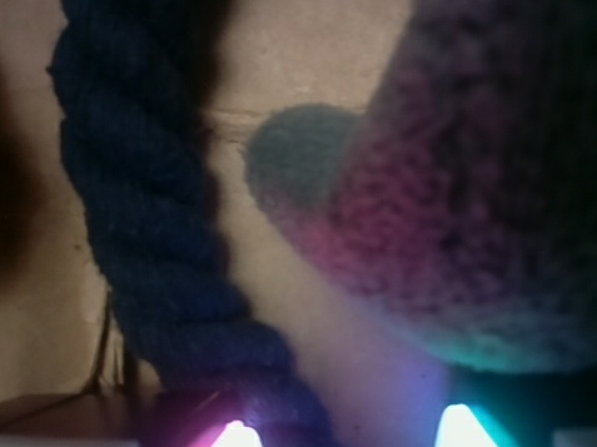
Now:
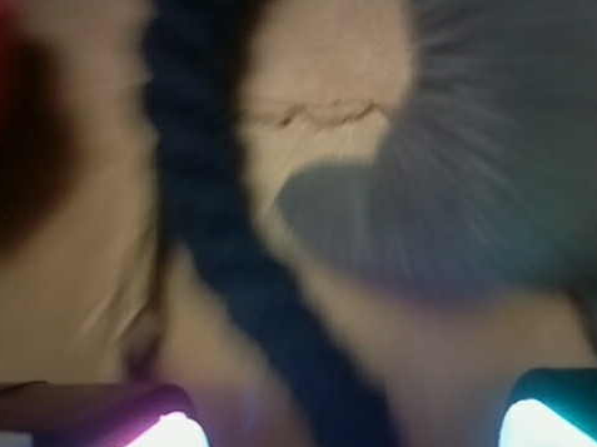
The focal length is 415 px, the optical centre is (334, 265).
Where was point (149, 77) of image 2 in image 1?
moved
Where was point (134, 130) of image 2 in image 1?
moved
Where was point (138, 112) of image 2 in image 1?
moved
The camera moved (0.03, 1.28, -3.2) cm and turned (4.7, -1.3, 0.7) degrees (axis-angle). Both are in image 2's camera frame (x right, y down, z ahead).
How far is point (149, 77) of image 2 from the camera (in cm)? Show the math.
In image 1: it moved, so can't triangulate
Estimated depth ~ 7.7 cm
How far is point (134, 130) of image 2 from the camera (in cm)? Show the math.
In image 1: it moved, so can't triangulate
Estimated depth ~ 7.8 cm
